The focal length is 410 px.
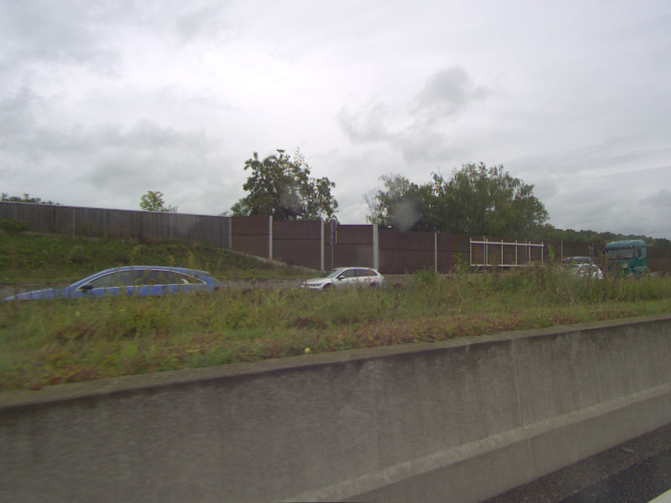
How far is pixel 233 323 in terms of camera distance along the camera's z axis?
3.81m

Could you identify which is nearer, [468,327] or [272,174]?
[468,327]

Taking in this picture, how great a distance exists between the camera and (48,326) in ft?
11.7

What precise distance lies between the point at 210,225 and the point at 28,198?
11515 mm

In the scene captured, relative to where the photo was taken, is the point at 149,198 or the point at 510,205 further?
the point at 510,205

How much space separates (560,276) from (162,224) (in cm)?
2765

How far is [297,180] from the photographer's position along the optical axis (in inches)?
1534

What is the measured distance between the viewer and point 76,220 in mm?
25790

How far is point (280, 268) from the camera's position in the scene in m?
27.9

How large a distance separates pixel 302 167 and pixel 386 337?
38196 mm

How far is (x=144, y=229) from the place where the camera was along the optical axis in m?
28.4

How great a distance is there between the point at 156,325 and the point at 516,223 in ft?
183

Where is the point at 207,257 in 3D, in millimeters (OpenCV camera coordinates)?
(-8953, 382, 28709)

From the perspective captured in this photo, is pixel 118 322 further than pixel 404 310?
No

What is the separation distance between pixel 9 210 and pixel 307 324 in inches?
1110

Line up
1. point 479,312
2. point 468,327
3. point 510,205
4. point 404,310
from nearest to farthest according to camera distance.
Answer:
point 468,327
point 479,312
point 404,310
point 510,205

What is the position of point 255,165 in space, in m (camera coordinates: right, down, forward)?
(-7.72, -7.91, 39.55)

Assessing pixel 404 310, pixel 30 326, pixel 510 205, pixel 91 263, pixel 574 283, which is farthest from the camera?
pixel 510 205

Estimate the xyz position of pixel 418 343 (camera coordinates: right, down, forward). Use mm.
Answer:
(539, 572, 2690)

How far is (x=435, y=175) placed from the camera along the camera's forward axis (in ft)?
191

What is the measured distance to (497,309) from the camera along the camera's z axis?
5.04 m

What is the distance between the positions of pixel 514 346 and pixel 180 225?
29748 millimetres

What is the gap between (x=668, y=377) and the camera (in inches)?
164
